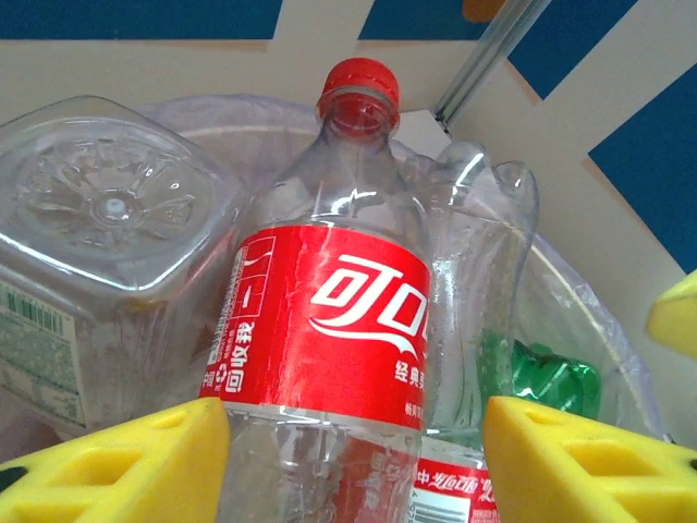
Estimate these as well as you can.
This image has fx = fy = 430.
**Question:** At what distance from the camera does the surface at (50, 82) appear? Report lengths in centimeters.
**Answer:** roughly 40.5cm

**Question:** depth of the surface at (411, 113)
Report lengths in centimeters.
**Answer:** roughly 74.8cm

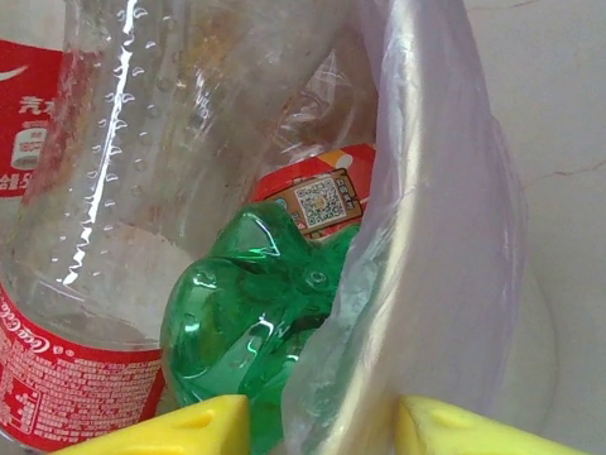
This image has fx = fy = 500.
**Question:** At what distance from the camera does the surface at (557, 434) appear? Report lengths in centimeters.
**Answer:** roughly 30.7cm

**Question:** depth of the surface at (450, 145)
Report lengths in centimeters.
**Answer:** roughly 10.5cm

